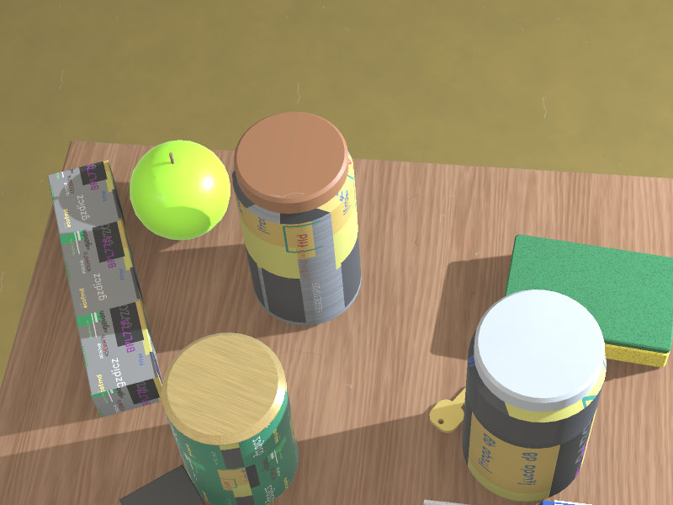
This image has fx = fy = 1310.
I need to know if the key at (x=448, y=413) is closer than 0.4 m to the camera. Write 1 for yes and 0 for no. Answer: 0
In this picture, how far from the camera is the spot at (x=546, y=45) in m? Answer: Roughly 2.062 m
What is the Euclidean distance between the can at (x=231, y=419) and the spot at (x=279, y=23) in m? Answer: Roughly 1.437 m
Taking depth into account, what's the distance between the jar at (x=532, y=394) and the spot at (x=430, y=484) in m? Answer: Roughly 0.152 m
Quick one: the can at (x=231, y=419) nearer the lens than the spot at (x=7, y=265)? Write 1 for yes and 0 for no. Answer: 1
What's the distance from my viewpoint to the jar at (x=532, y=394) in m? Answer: Roughly 0.722 m
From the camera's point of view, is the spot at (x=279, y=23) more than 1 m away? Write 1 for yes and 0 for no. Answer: 1
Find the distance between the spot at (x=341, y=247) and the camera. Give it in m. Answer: Roughly 0.848 m
